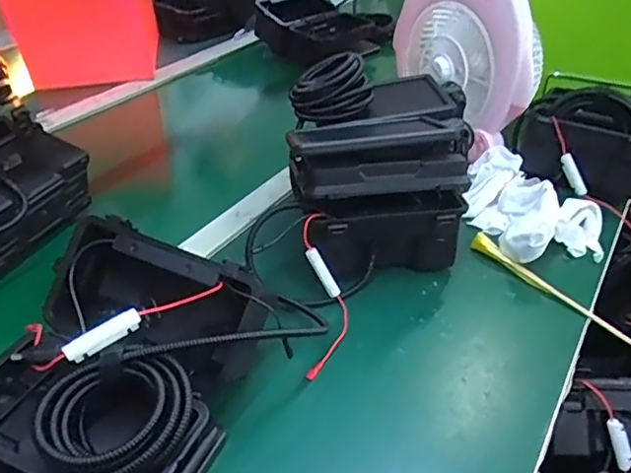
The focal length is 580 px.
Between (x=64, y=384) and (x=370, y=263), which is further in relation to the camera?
(x=370, y=263)

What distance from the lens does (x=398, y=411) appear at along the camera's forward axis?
19.86 inches

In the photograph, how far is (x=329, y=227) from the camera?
0.579 metres

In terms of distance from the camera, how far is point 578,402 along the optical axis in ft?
1.991

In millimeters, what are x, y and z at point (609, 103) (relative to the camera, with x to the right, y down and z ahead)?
(377, -170, 719)

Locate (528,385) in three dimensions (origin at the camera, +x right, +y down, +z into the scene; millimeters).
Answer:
(197, 138, 521)

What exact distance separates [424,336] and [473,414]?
0.096 m

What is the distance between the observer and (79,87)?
3.494 ft

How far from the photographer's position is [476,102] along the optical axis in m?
0.826

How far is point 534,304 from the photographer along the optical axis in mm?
602

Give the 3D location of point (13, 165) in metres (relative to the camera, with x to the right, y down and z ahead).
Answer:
(-0.339, -0.080, 0.668)

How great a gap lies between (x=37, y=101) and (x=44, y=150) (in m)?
0.437

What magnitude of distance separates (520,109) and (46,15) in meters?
0.800

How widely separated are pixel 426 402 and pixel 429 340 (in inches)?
2.86

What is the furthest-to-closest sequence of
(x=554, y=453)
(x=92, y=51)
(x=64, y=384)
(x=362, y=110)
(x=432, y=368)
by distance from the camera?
(x=92, y=51) > (x=362, y=110) > (x=554, y=453) > (x=432, y=368) > (x=64, y=384)

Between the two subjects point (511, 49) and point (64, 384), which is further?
point (511, 49)

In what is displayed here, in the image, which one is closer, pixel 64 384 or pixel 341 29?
pixel 64 384

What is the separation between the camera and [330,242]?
587 mm

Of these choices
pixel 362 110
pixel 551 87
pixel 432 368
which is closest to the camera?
pixel 432 368

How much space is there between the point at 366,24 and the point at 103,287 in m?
0.941

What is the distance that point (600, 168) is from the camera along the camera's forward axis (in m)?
0.735

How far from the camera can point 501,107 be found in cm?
79.8

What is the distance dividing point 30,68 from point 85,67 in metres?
0.095
